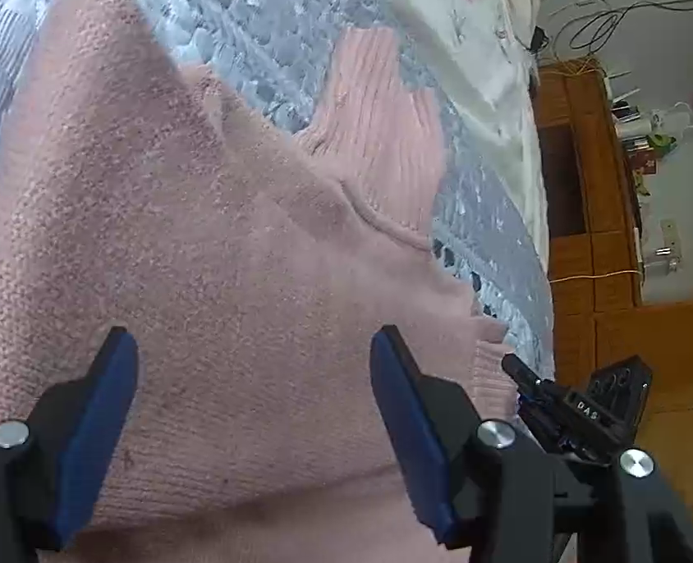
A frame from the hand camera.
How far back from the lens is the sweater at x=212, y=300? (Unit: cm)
~18.0 cm

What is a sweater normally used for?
Keeping the upper body warm.

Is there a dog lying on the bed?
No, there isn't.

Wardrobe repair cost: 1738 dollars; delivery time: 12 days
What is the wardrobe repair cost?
The wardrobe repair cost is 1738 dollars.

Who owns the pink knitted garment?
I can't tell from the photo who owns it.

